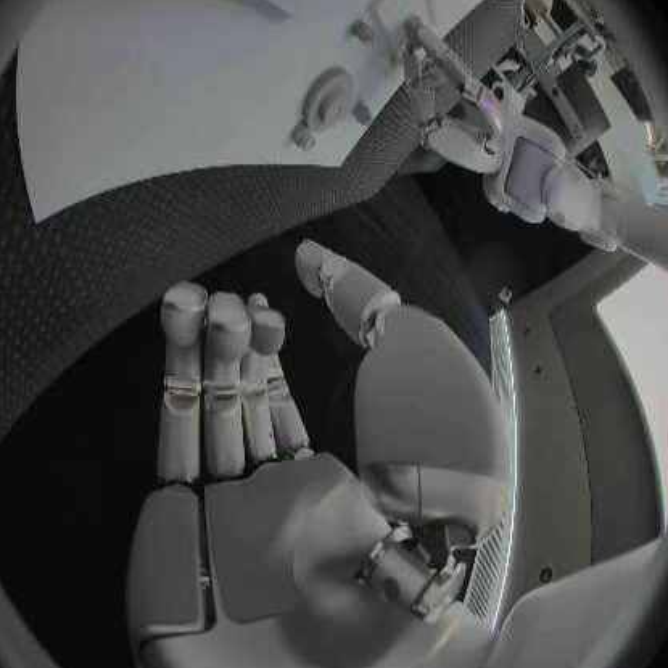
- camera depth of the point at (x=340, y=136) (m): 0.26
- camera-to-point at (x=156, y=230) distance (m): 0.14
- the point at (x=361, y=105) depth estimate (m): 0.21
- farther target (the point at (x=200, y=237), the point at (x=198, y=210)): point at (x=200, y=237)
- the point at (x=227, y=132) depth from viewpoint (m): 0.13
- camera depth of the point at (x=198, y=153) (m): 0.12
